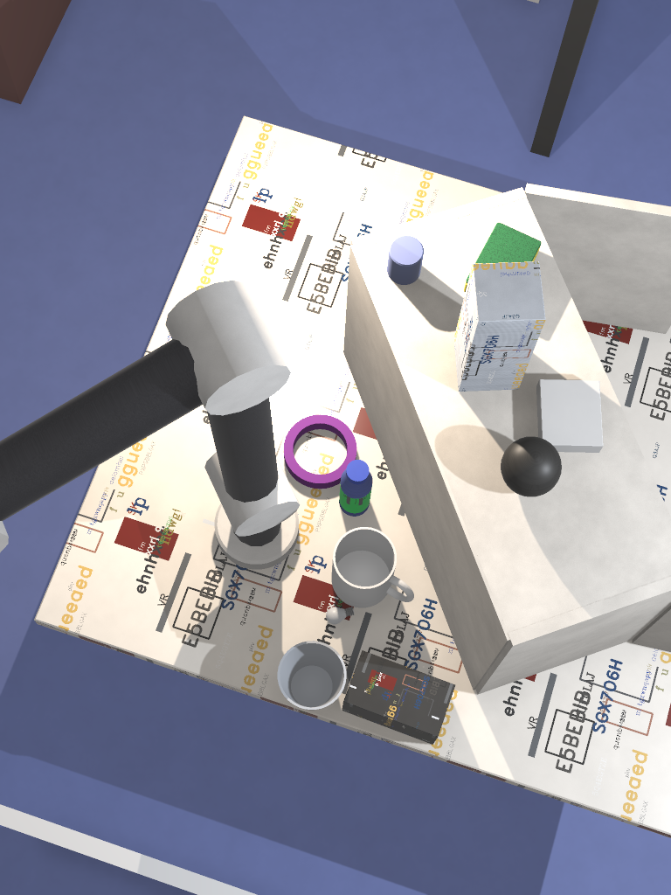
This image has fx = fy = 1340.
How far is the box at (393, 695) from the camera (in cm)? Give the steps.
True size ≈ 12.6 cm
Edges: (351, 680), (445, 715)
Size in pixels = √((445 − 351)² + (715 − 680)²) = 100 px
Depth = focal length × true size / size in pixels = 1340 × 12.6 / 100 = 168.8 cm
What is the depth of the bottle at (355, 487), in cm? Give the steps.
True size ≈ 4.0 cm
Edges: (340, 486), (370, 489)
Size in pixels = √((370 − 340)² + (489 − 486)²) = 30 px
Depth = focal length × true size / size in pixels = 1340 × 4.0 / 30 = 178.7 cm
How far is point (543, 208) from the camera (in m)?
1.694
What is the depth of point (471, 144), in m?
2.816
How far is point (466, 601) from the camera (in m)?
1.633
